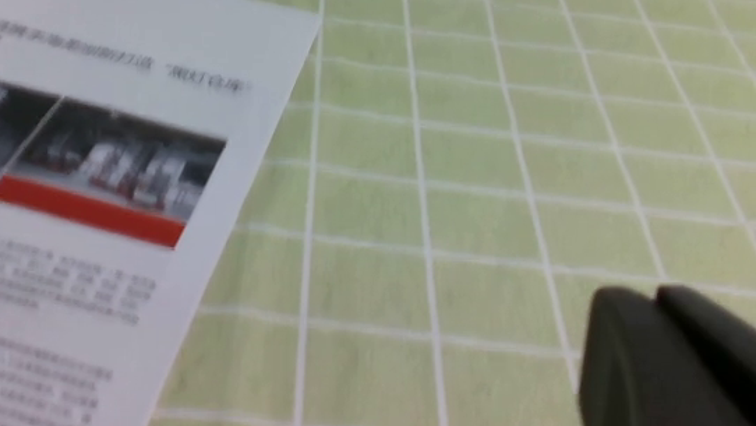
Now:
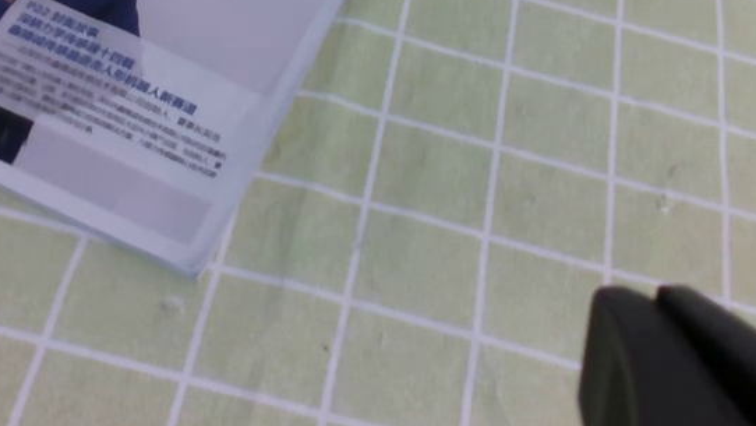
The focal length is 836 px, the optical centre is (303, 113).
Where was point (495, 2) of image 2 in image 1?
[401, 189]
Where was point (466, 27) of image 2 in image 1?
[376, 216]
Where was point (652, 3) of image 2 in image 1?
[557, 172]
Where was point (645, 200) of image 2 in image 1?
hidden
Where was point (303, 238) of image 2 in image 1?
out of view
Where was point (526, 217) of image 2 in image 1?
[486, 406]
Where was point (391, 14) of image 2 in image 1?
[295, 214]
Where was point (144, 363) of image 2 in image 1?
out of view
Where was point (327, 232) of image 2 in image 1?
out of view
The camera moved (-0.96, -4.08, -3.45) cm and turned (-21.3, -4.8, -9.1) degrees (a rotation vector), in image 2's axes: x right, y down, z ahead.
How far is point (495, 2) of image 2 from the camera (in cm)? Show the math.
In image 1: (401, 189)
Lens distortion: small
Without the rotation = (401, 189) rotated by (21.3, 4.8, 9.1) degrees = (490, -107)
Parallax in y = -107 - 2 = -109 px
Pixels from centre = -107 - 113 = -220 px
Depth = (focal length * move down - pixels from centre * move ahead) / parallax = (836 * (-4.08) - (-220) * (-3.45)) / (-109) = (-3410.88 - 759) / (-109) = -4169.88 / (-109) = 38.3 cm
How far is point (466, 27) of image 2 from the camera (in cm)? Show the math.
In image 1: (376, 216)
Lens distortion: small
Without the rotation = (376, 216) rotated by (21.3, 4.8, 9.1) degrees = (458, -82)
Parallax in y = -82 - 27 = -109 px
Pixels from centre = -82 - 113 = -195 px
Depth = (focal length * move down - pixels from centre * move ahead) / parallax = (836 * (-4.08) - (-195) * (-3.45)) / (-109) = (-3410.88 - 672.75) / (-109) = -4083.63 / (-109) = 37.5 cm
